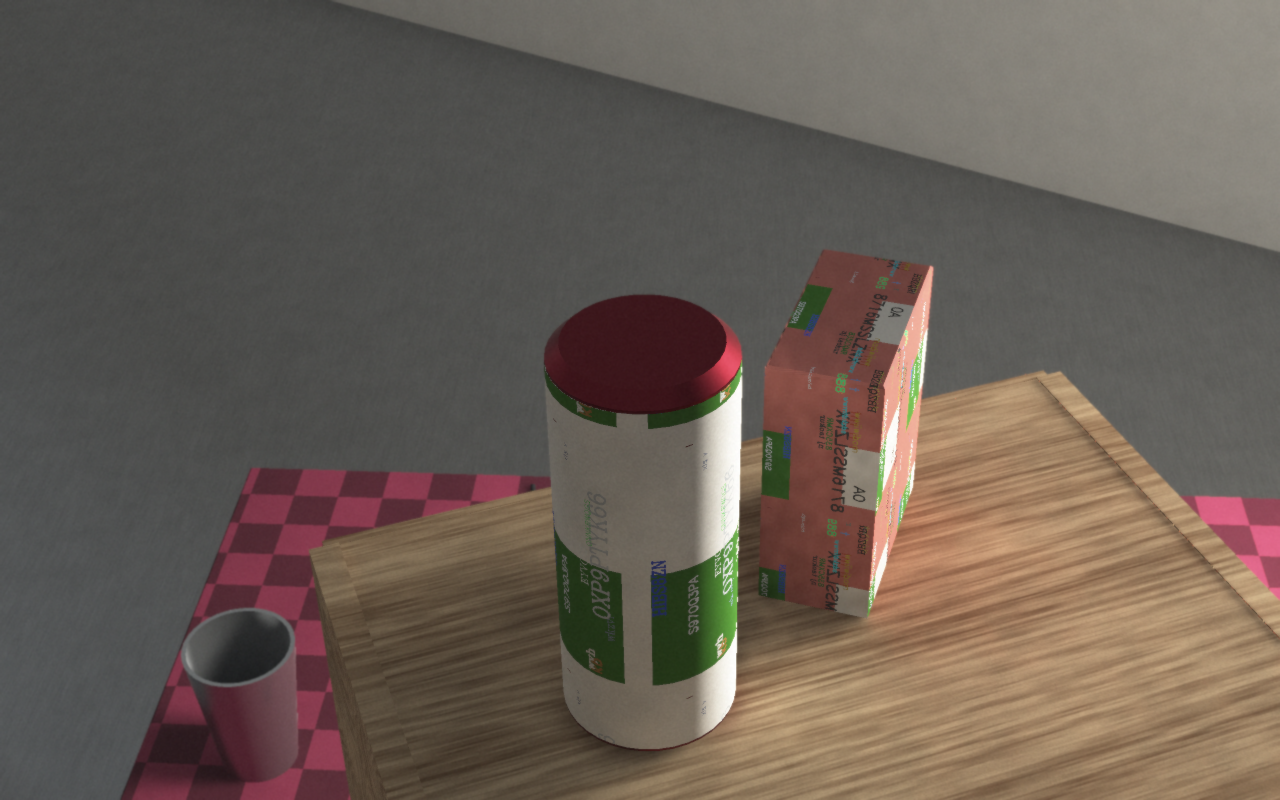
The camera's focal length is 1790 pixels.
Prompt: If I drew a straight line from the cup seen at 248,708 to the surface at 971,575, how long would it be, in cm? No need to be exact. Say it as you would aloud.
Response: Seventy-one centimetres.

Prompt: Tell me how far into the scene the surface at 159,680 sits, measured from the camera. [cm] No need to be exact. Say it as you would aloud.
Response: Two hundred fifty-eight centimetres.

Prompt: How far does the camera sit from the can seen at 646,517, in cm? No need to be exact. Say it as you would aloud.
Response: Forty-eight centimetres.

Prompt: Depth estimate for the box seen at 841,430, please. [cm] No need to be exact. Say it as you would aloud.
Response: Fifty-four centimetres.

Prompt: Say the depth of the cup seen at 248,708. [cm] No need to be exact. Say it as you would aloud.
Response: One hundred nineteen centimetres.

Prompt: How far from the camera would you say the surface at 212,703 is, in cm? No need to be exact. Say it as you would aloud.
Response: One hundred nineteen centimetres.

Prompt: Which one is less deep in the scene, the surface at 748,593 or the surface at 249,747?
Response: The surface at 748,593.

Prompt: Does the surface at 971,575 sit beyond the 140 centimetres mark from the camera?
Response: No.

